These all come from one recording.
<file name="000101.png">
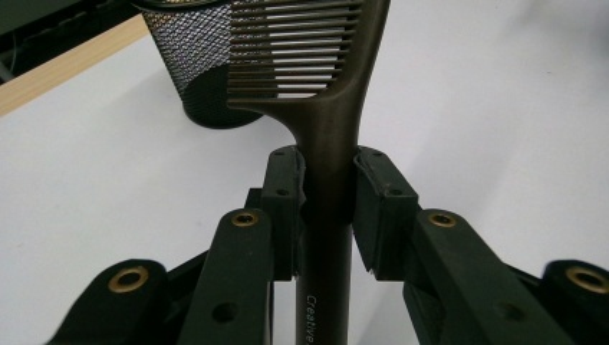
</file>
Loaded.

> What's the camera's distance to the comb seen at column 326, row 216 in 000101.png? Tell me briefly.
That's 9.8 centimeters.
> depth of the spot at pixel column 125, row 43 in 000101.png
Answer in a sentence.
The spot at pixel column 125, row 43 in 000101.png sits about 37.6 centimeters away.
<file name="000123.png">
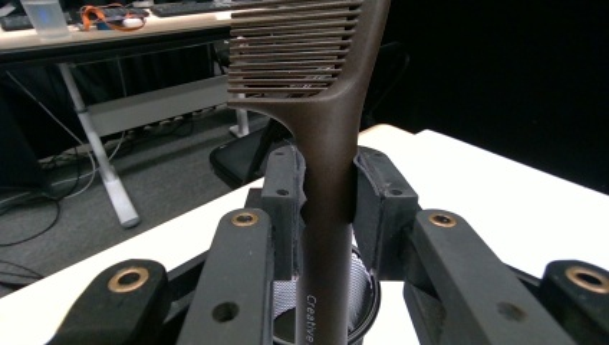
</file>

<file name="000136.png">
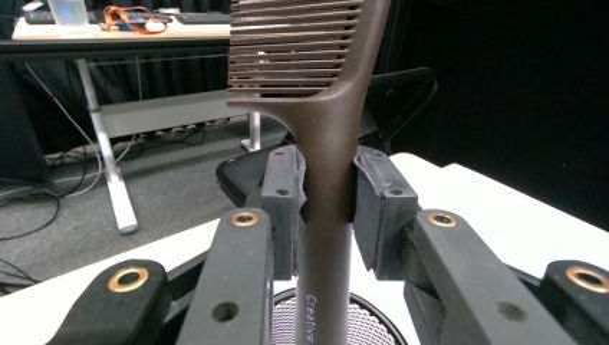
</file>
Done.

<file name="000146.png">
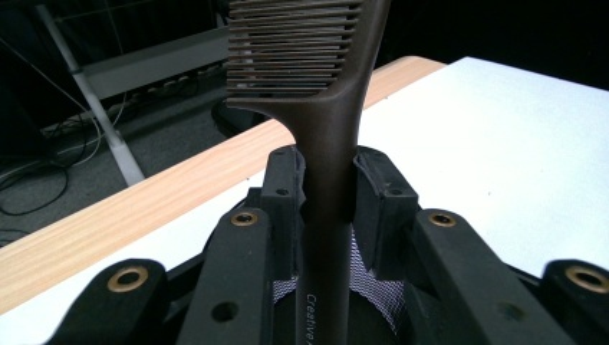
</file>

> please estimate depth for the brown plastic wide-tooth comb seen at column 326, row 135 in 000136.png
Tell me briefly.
Estimated at 9.7 centimeters.
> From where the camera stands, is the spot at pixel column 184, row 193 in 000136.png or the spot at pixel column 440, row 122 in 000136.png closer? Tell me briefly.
The spot at pixel column 440, row 122 in 000136.png is closer.
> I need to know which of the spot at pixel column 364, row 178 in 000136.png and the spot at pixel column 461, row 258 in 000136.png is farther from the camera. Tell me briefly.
The spot at pixel column 364, row 178 in 000136.png is further.
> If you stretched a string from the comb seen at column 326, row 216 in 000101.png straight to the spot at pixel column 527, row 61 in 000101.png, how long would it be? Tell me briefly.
Around 29.2 centimeters, point to point.
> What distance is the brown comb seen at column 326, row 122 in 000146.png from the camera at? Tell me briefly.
I'd say 9.6 centimeters.
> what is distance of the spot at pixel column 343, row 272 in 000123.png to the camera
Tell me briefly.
About 11.0 centimeters from the camera.
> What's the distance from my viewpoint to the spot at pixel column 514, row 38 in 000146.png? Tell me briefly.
That's 92.9 centimeters.
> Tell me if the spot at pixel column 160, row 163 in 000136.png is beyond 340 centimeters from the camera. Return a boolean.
False
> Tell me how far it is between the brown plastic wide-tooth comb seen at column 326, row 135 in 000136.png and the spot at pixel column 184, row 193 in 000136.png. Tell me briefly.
Around 148.7 centimeters, point to point.
